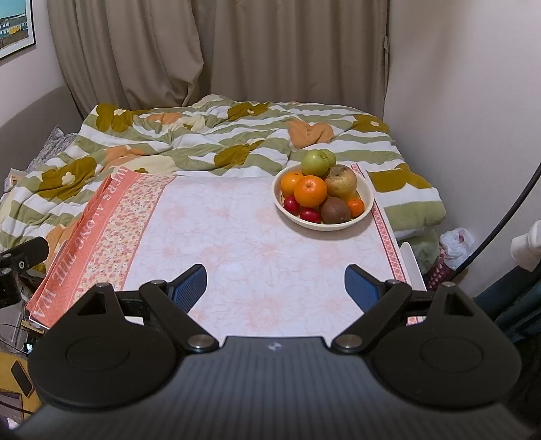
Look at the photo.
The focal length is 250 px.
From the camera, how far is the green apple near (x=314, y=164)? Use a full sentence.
Looking through the camera, the green apple near (x=314, y=164) is about 18.3 inches away.
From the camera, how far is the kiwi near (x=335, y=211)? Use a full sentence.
Looking through the camera, the kiwi near (x=335, y=211) is about 16.9 inches away.
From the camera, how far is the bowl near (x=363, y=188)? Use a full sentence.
Looking through the camera, the bowl near (x=363, y=188) is about 19.8 inches away.
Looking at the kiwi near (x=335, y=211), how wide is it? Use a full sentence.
A grasp on the kiwi near (x=335, y=211) requires a jaw opening of about 2.1 inches.
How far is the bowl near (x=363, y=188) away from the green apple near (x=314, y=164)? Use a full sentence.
The Euclidean distance from the bowl near (x=363, y=188) to the green apple near (x=314, y=164) measures 4.9 inches.
